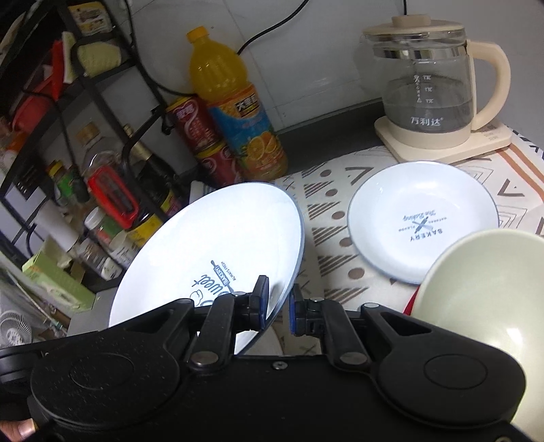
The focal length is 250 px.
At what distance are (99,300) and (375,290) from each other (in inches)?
20.80

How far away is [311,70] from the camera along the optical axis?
0.391 metres

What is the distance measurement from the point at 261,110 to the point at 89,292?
0.509 m

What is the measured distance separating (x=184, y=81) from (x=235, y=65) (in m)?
0.124

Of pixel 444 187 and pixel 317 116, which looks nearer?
pixel 444 187

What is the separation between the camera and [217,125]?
373 mm

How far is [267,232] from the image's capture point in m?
0.189

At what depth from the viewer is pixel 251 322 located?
10.0cm

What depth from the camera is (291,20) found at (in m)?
0.322

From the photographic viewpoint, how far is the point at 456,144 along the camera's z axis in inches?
11.32

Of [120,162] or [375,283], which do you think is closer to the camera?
[375,283]

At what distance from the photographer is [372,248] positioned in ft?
0.870

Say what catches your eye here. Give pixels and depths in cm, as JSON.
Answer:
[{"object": "small plate", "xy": [422, 221], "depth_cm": 26.6}]

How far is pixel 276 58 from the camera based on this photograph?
37.1 centimetres

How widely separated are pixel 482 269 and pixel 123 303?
0.285m

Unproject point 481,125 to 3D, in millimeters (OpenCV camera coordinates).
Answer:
(312, -155, 276)

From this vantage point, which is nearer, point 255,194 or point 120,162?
point 255,194

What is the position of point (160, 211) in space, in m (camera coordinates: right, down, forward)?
(-0.157, -0.018, 0.308)
